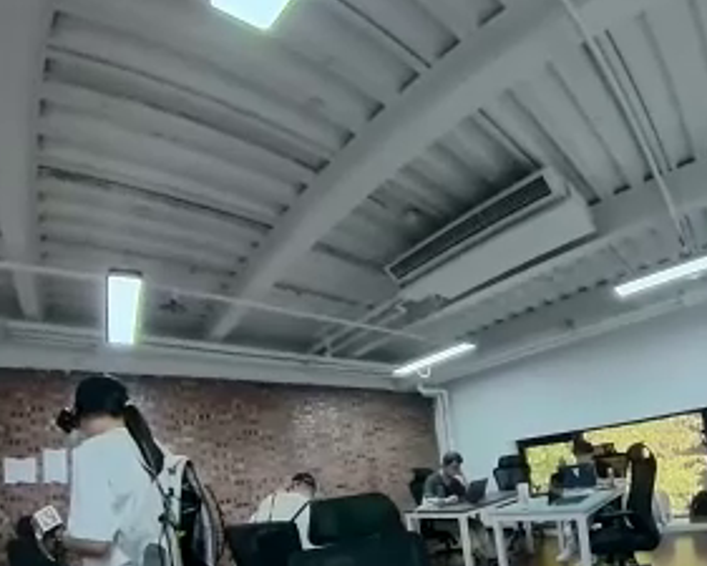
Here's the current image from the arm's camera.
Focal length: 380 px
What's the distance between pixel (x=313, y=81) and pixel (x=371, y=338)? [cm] 299.6 centimetres or so.
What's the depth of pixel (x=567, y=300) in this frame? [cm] Looks like 390.4 centimetres.
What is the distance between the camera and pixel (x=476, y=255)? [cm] Around 262.0 centimetres.
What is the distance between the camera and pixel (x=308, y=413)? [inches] Close to 175.7 inches.
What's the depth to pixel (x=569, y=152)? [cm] I'd say 213.3 centimetres.
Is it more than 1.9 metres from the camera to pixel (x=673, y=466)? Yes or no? yes
